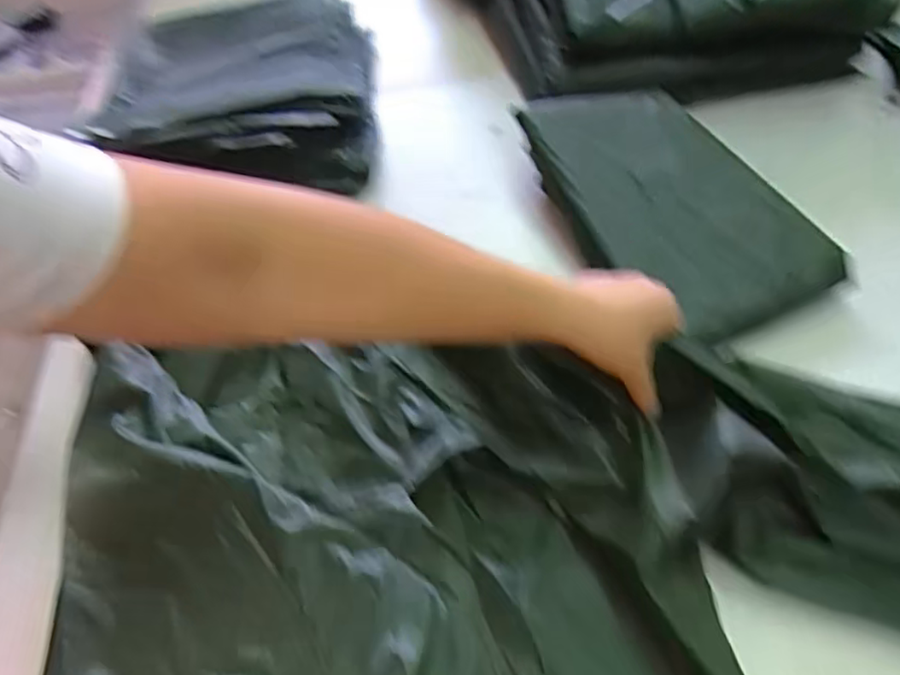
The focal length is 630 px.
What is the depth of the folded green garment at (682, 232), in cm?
59.1
